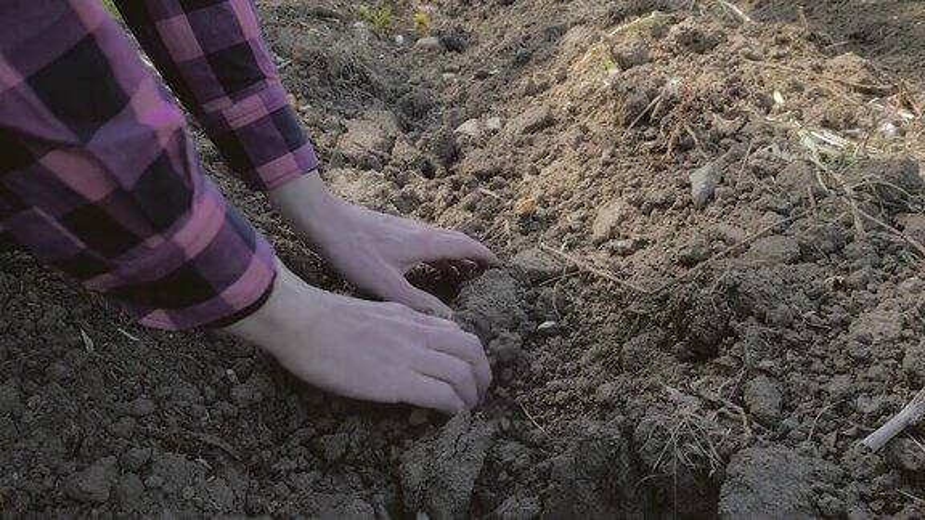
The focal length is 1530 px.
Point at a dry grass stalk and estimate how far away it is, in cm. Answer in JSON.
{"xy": [593, 268], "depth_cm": 94.2}
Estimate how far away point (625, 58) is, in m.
1.11
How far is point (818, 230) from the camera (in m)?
0.90
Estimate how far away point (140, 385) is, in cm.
84.8
